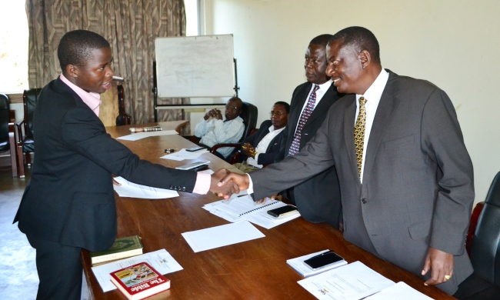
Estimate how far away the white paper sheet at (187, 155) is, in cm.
353.0
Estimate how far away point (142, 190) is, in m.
2.438
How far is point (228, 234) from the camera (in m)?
1.800
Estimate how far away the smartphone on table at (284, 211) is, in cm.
201.4
